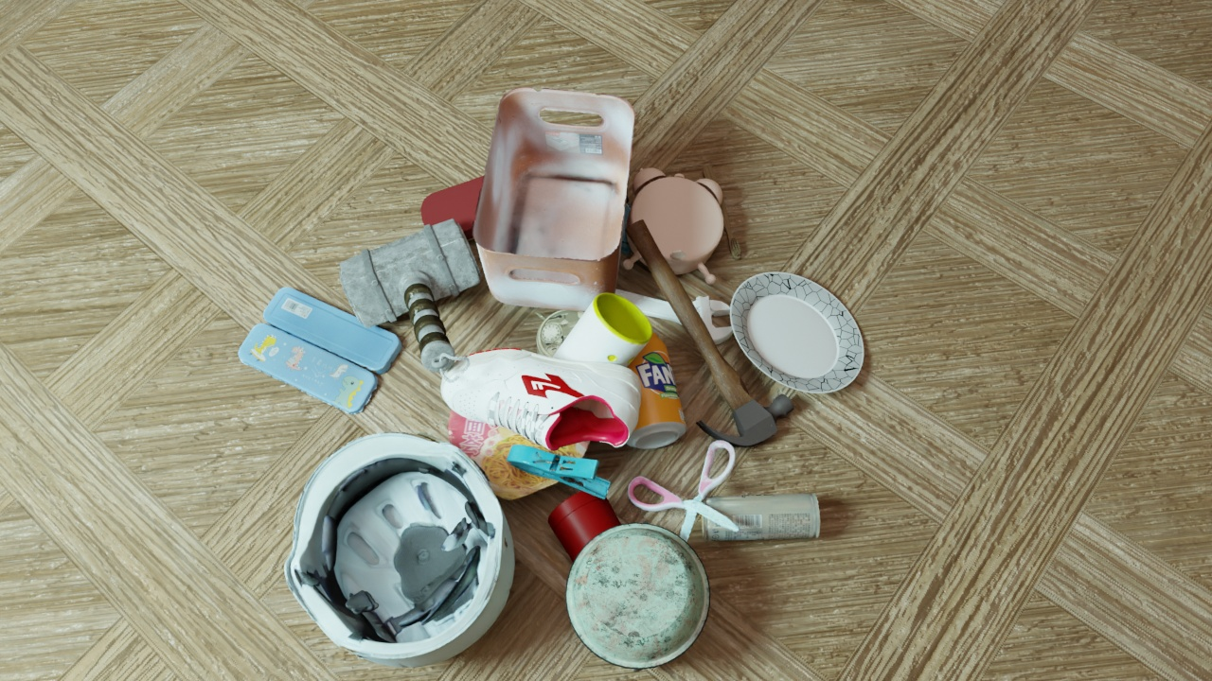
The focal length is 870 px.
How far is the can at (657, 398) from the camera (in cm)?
110.5
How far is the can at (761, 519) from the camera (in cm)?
103.7
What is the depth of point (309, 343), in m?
1.183
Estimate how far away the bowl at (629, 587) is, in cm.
93.1
